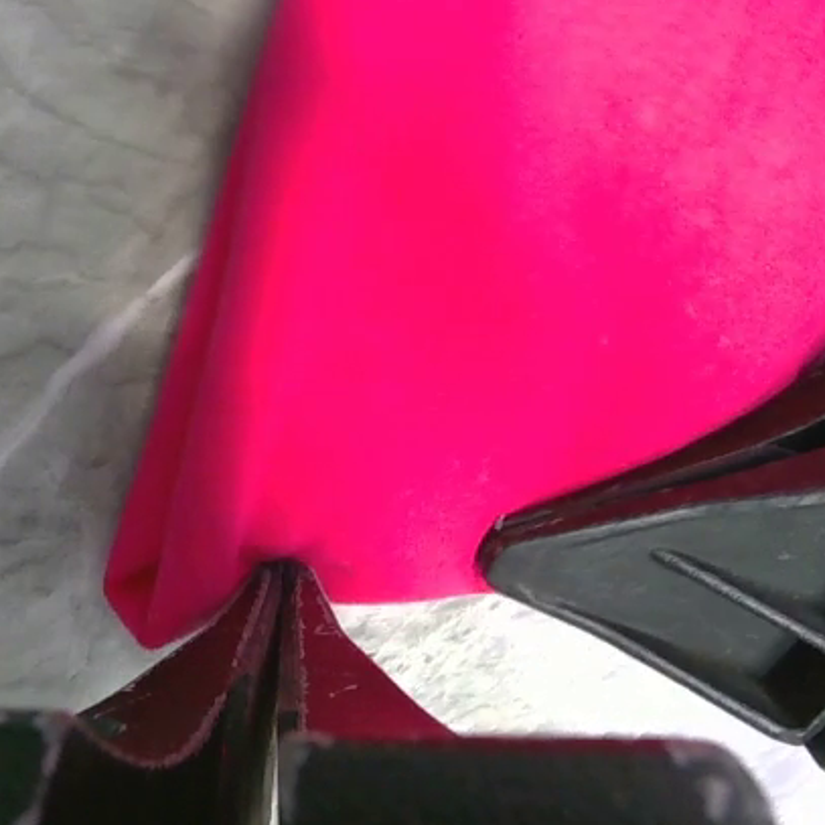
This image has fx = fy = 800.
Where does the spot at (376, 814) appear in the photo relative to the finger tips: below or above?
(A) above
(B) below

(B) below

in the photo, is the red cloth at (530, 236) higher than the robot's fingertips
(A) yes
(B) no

(A) yes

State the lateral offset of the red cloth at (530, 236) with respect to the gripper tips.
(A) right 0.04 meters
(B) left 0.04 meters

(A) right 0.04 meters

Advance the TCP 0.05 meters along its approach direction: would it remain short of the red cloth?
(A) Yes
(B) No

(B) No

